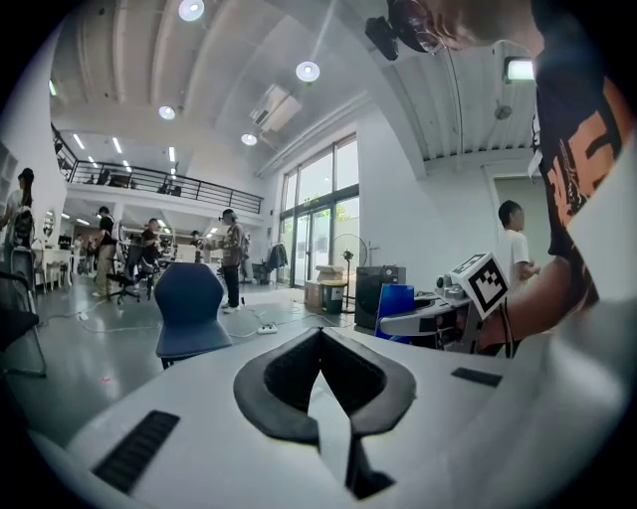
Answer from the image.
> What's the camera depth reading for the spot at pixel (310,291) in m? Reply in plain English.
Estimated at 3.10 meters.
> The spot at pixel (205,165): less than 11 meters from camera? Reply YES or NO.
YES
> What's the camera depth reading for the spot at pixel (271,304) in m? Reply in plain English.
The camera is 2.82 meters from the spot at pixel (271,304).
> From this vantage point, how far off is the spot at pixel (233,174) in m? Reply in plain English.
Maybe 5.22 meters.
